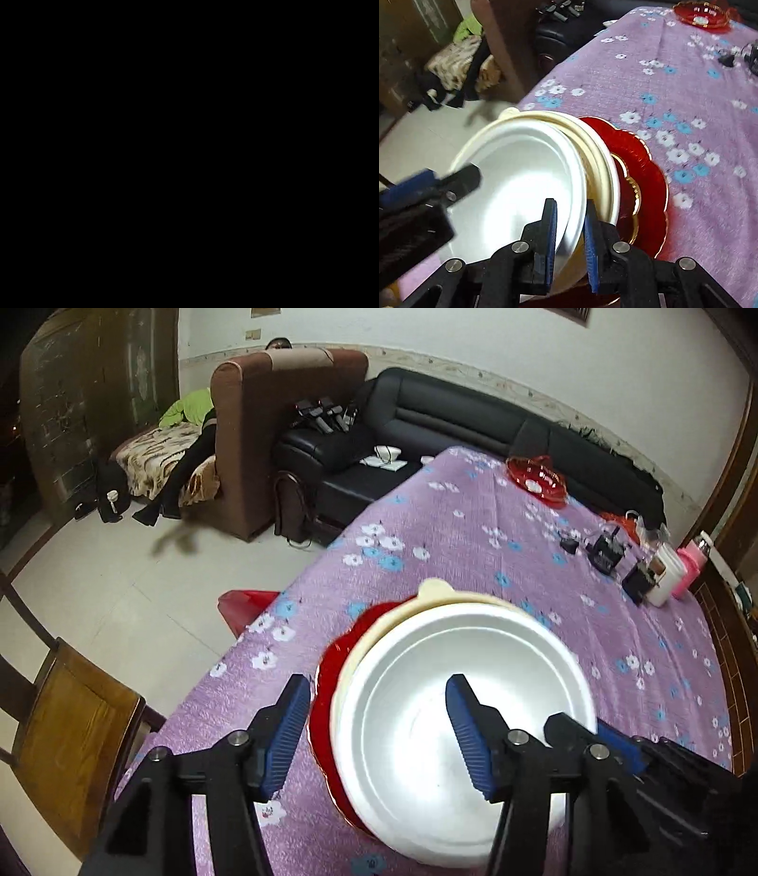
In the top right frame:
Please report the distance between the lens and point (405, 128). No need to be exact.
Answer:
Roughly 201 cm.
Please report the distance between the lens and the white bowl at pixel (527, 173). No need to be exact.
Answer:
Roughly 18 cm.
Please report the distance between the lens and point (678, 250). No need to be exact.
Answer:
Roughly 17 cm.
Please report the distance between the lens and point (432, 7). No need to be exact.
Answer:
Roughly 200 cm.
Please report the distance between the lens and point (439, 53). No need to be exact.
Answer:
Roughly 203 cm.
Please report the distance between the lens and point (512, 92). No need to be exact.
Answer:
Roughly 150 cm.
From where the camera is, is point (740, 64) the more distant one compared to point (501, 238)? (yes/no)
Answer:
Yes.
